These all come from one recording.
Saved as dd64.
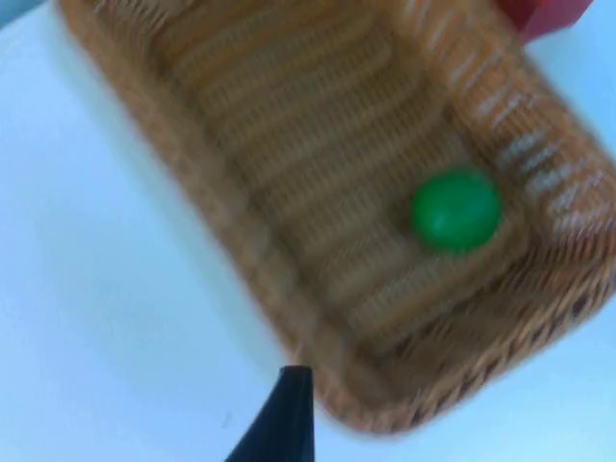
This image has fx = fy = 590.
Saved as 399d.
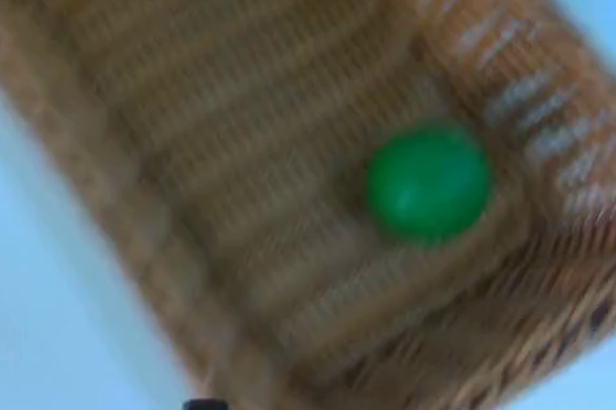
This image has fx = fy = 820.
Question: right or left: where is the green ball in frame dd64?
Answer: Right

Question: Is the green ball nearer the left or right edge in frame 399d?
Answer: Right

